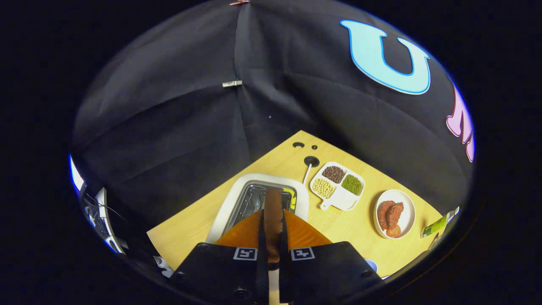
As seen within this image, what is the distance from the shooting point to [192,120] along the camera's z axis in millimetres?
563

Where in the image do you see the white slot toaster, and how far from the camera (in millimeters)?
(229, 203), 186 millimeters

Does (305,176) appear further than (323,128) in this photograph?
No

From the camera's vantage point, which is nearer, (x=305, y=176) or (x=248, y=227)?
(x=248, y=227)

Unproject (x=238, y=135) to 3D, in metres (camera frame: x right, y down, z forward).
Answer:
(-0.225, -0.161, 0.826)

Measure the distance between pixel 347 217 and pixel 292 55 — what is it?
680 mm

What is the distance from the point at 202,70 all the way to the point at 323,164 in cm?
69.9

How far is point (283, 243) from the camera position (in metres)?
0.08

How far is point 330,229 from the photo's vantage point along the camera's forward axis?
28.9cm

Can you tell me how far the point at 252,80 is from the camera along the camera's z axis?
61.8 cm

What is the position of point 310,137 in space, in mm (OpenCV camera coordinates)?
(159, -107, 596)

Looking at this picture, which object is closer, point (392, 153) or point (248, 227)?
point (248, 227)

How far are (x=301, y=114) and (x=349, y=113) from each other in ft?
0.78

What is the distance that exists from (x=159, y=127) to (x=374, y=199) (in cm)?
88.9

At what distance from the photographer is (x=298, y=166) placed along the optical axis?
18.06 inches

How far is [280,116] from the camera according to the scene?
28.08 inches

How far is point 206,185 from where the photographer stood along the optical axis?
81.2cm

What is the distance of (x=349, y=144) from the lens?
1.700 feet
